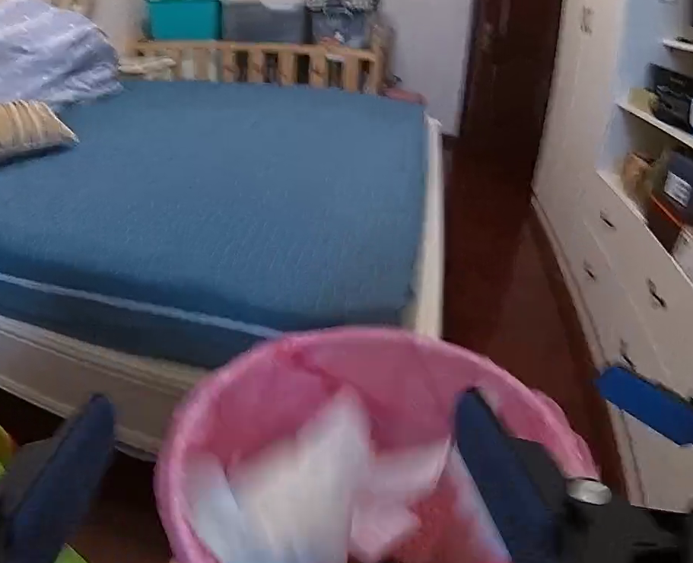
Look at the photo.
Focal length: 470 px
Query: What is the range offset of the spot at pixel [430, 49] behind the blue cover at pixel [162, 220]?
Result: Roughly 2.61 m farther from the camera.
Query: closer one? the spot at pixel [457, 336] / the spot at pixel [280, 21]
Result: The spot at pixel [457, 336].
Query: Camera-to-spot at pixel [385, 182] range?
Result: Its depth is about 1.04 m.
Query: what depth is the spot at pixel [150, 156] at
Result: Maybe 1.05 m.
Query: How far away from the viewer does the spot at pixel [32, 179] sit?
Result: Its depth is about 0.88 m.
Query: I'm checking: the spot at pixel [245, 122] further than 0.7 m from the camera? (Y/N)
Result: Y.
